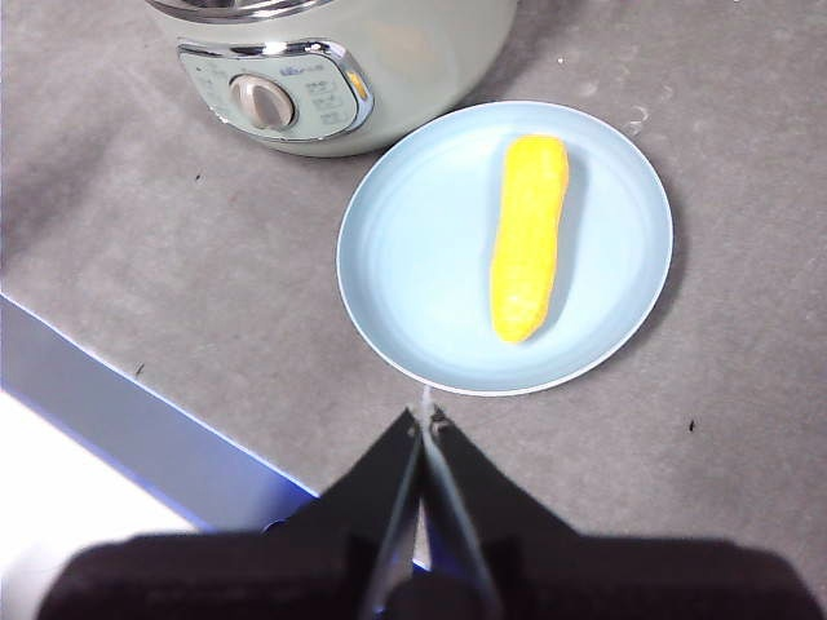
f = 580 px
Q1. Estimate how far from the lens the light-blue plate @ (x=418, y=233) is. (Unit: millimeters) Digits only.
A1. 386

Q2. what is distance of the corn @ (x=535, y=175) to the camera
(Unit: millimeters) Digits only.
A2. 341

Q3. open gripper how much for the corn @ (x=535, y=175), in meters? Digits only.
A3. 0.034

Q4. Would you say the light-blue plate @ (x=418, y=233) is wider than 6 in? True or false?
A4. true

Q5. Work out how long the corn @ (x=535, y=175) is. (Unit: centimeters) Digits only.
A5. 12.5

